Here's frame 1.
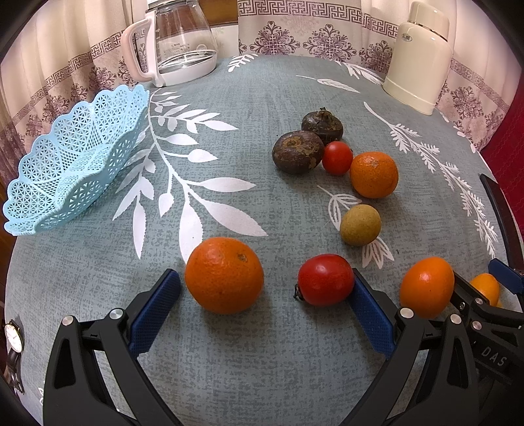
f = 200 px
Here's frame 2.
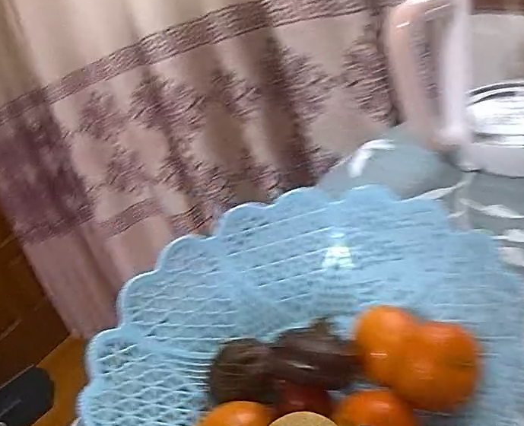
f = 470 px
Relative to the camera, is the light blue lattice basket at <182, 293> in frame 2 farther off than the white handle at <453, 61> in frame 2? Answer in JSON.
{"result": false}
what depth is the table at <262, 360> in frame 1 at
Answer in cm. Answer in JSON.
{"result_cm": 8.3}
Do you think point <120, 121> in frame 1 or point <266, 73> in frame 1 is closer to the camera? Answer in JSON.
{"result": "point <120, 121> in frame 1"}
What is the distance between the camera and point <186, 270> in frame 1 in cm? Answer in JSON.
{"result_cm": 8.9}
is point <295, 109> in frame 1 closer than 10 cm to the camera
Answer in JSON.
{"result": false}
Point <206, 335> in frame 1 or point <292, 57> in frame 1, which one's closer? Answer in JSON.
{"result": "point <206, 335> in frame 1"}
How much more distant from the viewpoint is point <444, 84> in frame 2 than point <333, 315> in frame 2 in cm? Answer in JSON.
{"result_cm": 8.5}
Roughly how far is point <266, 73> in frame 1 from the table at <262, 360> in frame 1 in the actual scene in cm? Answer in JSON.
{"result_cm": 39.3}
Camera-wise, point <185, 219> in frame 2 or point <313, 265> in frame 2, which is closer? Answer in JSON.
{"result": "point <313, 265> in frame 2"}
